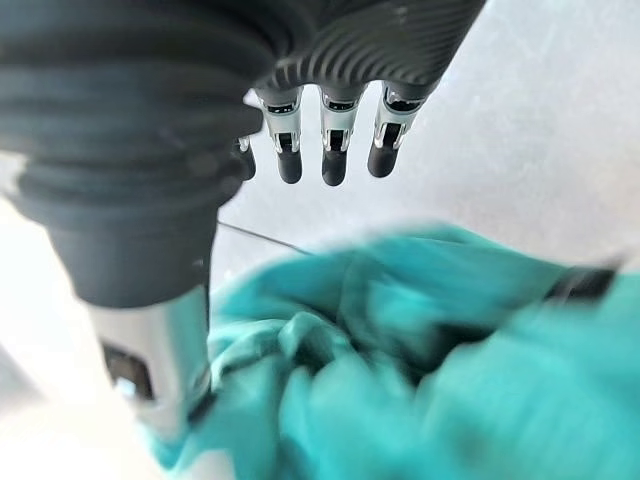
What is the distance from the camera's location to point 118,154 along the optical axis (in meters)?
0.044

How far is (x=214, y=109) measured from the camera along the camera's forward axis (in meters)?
0.050

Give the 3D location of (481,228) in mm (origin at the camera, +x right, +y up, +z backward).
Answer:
(225, 34, -402)

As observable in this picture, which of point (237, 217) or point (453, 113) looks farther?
point (237, 217)

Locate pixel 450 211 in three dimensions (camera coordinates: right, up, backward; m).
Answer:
(0.190, 0.057, -0.412)

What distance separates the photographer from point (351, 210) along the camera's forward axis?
0.468m

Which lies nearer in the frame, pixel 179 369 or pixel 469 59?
pixel 179 369

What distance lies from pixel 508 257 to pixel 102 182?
158 millimetres

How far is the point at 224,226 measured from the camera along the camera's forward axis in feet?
1.726

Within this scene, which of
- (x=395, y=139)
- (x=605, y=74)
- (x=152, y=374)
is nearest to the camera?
(x=152, y=374)

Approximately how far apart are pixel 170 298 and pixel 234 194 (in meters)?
0.024

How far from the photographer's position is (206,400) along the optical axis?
94 mm

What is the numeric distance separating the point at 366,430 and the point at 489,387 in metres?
0.038

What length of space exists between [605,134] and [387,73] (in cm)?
37.5

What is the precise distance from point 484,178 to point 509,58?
126mm

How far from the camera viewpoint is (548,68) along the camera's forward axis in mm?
324

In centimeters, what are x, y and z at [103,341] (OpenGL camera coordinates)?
(-3.9, -1.7, -6.1)

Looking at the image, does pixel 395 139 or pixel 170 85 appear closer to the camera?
pixel 170 85

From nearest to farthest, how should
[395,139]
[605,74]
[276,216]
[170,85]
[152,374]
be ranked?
[170,85] → [152,374] → [395,139] → [605,74] → [276,216]

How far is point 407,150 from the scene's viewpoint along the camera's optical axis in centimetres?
41.1

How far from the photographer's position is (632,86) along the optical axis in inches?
11.74

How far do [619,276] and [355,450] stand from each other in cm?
10.5

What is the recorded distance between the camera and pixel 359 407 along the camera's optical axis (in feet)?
0.313
